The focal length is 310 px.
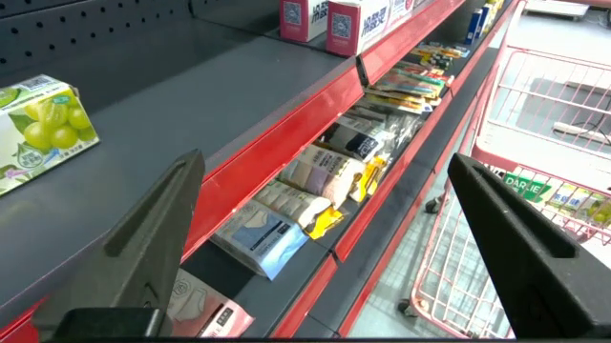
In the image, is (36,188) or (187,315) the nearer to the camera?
(36,188)

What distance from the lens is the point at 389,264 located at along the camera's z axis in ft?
3.724

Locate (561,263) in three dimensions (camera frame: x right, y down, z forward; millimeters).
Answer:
(66, 21, 78)

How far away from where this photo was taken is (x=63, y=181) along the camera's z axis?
208 mm

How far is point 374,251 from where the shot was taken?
1.024m

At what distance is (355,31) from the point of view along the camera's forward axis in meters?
0.323

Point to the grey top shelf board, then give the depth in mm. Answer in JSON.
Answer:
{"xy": [211, 105], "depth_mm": 273}

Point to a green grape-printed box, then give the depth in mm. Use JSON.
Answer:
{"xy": [43, 129], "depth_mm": 201}

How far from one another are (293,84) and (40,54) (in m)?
0.298

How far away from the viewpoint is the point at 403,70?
3.805 ft

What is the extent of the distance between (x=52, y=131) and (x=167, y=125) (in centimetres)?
7.5

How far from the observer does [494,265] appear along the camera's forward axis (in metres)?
0.101

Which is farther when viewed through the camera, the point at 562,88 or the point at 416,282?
the point at 562,88

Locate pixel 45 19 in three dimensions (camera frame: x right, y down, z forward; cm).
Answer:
(-29.4, -18.2, 34.8)

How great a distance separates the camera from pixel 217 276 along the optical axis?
0.593 m

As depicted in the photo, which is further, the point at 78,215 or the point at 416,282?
the point at 416,282

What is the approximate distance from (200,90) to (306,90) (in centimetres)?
10.2

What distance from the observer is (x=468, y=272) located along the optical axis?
44.06 inches

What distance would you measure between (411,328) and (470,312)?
19.7 centimetres
